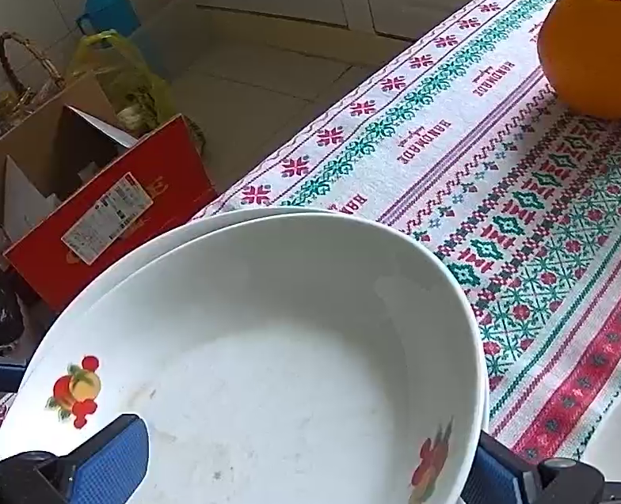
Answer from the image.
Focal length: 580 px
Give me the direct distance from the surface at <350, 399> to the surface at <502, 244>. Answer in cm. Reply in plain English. A straight line from the surface at <350, 399> to the surface at <502, 244> would be 12 centimeters long.
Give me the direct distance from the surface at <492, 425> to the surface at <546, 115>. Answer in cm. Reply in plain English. A straight line from the surface at <492, 425> to the surface at <546, 115> would be 18 centimeters long.
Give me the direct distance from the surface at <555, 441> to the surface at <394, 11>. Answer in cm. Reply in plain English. A straight line from the surface at <555, 441> to the surface at <394, 11> would be 119 centimeters long.
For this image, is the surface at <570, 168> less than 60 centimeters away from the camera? yes
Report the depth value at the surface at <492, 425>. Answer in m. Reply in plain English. The surface at <492, 425> is at a depth of 0.20 meters.
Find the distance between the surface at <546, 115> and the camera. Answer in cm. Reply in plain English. In this image, the depth of the surface at <546, 115> is roughly 30 centimeters.
